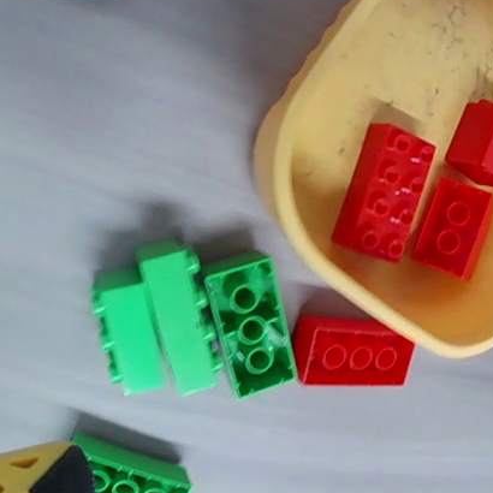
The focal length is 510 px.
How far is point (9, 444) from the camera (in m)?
0.215
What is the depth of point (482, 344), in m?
0.229
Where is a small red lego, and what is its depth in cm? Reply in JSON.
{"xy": [376, 218], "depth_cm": 24.6}
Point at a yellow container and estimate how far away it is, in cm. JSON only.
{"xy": [416, 48], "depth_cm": 26.0}
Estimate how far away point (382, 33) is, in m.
0.251
